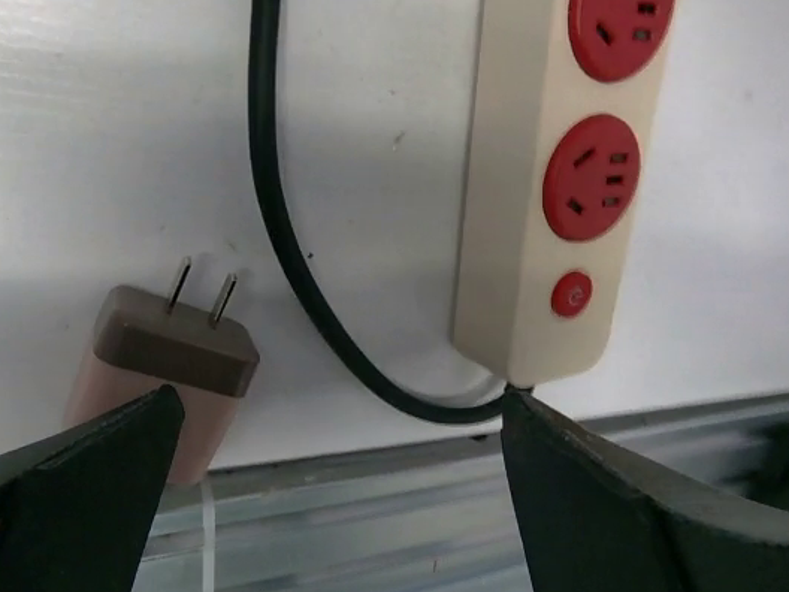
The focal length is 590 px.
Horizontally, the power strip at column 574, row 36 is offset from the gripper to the right.
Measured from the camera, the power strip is 15 centimeters away.
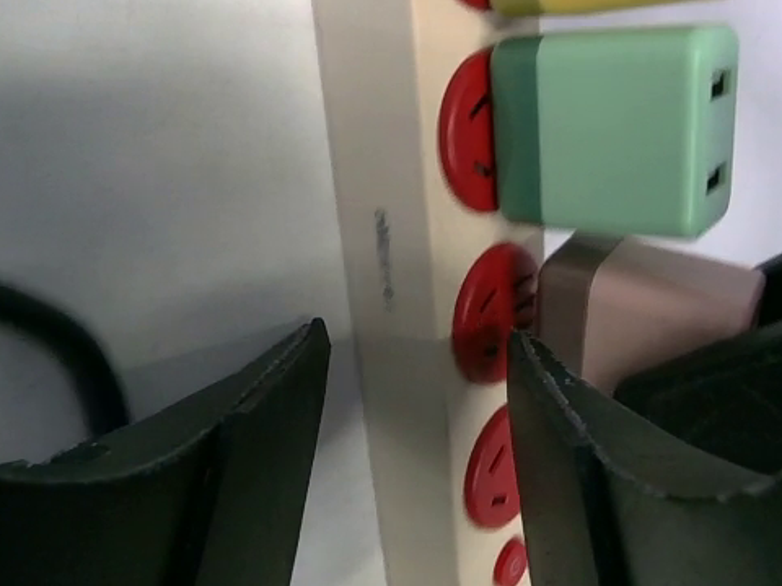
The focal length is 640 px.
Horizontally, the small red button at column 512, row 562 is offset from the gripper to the right.
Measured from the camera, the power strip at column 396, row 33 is 12 centimeters away.
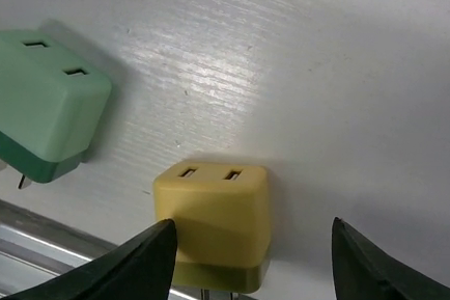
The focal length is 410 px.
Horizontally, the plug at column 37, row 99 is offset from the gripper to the left.
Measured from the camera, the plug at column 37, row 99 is 14 centimeters away.
